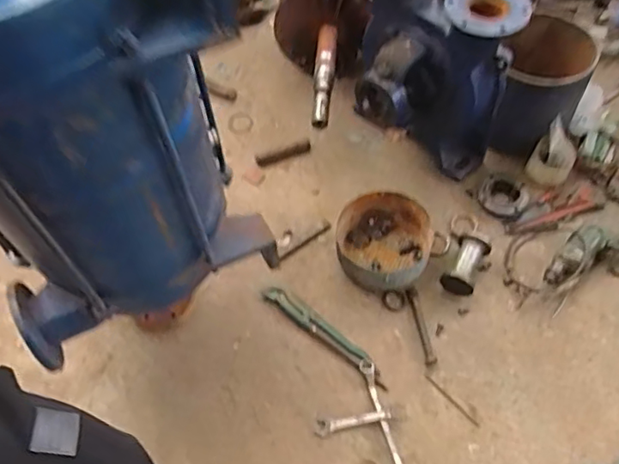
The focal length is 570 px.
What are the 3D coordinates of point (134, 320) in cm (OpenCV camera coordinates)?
(-44.0, 22.7, 143.5)

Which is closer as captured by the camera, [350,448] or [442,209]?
[350,448]

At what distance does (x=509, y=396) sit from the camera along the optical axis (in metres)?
1.34

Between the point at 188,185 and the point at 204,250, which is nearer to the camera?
the point at 188,185

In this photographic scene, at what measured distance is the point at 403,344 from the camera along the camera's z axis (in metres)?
1.41

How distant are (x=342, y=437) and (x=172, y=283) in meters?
0.54

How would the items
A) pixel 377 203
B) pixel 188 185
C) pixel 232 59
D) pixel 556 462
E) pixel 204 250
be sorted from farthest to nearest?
pixel 232 59
pixel 377 203
pixel 556 462
pixel 204 250
pixel 188 185

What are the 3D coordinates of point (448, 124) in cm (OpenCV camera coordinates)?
(37.9, -28.6, 158.1)

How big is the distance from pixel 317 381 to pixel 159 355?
0.40 metres

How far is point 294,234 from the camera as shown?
1.58 m

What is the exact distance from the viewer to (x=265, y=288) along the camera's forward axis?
147.6 centimetres

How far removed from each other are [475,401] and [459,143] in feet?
2.34

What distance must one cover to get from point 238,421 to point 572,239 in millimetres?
975

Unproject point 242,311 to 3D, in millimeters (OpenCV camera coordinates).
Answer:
(-170, 209, 1458)

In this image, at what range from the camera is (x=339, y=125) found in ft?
5.96

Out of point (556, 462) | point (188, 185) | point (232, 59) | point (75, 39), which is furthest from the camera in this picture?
point (232, 59)

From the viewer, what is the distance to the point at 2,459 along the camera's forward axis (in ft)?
1.63

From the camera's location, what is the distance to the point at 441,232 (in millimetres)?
1575

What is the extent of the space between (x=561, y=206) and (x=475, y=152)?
0.29 meters

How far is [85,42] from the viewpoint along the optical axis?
2.305 ft

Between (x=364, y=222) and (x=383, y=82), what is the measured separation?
0.36 m

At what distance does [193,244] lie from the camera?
3.476 feet

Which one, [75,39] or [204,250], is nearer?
[75,39]
